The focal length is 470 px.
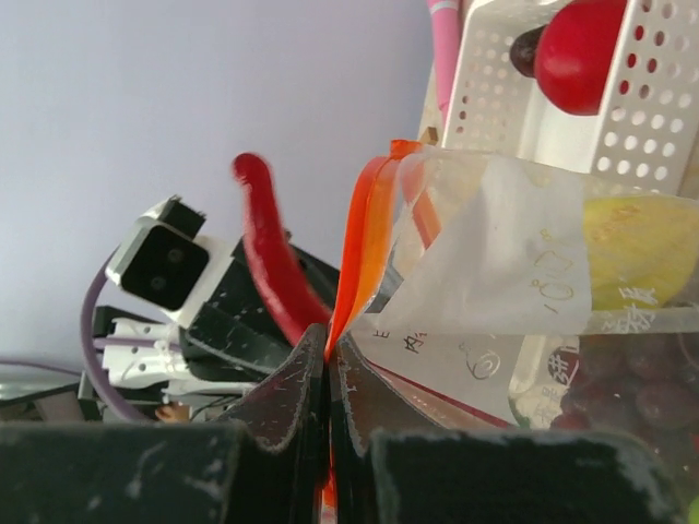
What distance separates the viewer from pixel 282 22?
0.69 metres

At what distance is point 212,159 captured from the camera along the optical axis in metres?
0.74

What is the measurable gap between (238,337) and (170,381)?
277 mm

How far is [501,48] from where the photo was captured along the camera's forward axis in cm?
45.3

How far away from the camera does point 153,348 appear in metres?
0.44

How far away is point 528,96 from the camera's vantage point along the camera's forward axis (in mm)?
470

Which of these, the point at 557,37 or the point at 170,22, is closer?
the point at 557,37

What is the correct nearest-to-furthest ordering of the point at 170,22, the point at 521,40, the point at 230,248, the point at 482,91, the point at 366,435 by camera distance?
the point at 366,435
the point at 230,248
the point at 521,40
the point at 482,91
the point at 170,22

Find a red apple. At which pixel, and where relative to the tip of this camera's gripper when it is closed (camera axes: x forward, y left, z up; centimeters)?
(588, 52), offset (16.7, -16.6, 16.1)

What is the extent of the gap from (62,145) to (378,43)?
0.50 metres

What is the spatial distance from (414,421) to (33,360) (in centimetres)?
91.8

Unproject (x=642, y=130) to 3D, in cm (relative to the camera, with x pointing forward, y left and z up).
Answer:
(28.9, -17.9, 8.0)

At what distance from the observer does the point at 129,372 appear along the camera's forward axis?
0.44 meters

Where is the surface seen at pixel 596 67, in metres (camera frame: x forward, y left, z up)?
(0.315, -0.164, 0.130)

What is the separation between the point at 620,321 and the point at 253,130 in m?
0.67

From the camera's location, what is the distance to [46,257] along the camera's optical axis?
0.74 m

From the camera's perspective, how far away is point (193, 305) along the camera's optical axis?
26.8cm

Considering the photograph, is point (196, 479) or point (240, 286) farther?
point (240, 286)
